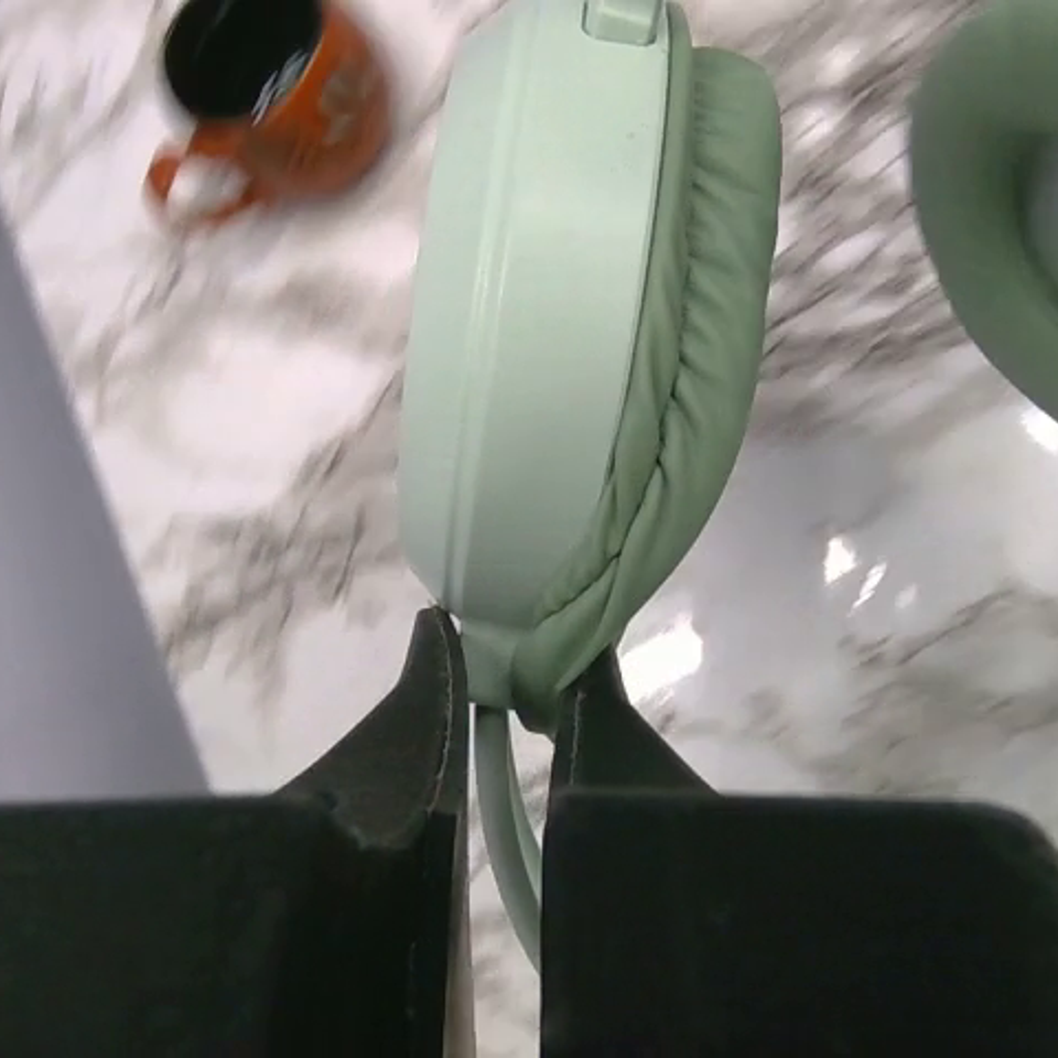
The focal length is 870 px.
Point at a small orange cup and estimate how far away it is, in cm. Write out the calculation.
Position in the image: (300, 120)
Opposite edges: (186, 112), (389, 112)
Size in pixels = 389 − 186 = 203 px
Actual size ≈ 7.6 cm
Depth = focal length × actual size ÷ size in pixels = 870 × 7.6 ÷ 203 = 32.6 cm
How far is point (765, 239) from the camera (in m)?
0.110
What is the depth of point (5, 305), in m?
0.424
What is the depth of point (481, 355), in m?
0.103
